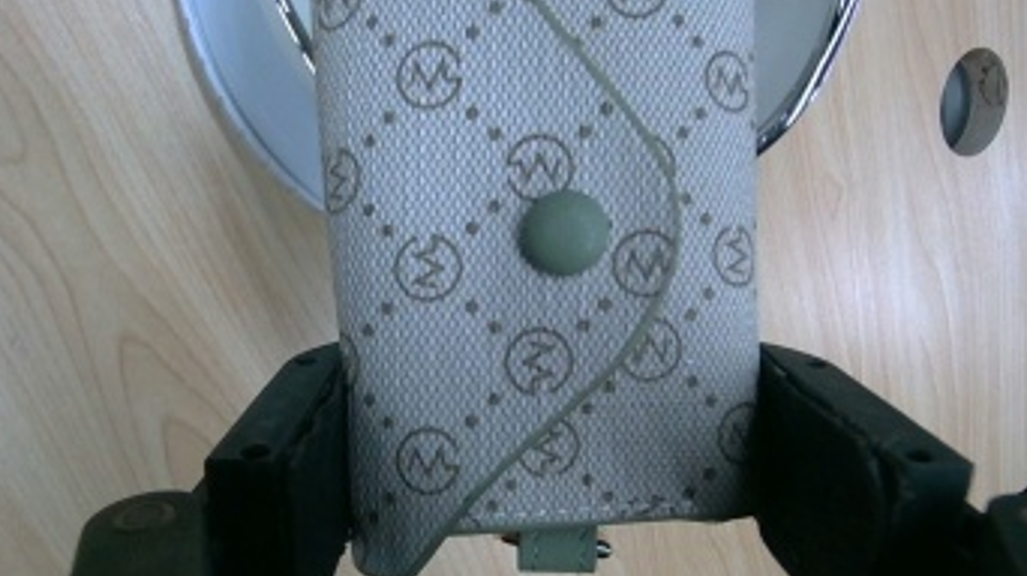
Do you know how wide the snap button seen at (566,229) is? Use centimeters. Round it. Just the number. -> 1
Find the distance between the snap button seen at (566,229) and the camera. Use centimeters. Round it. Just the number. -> 7
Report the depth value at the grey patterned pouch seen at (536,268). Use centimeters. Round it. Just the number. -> 8
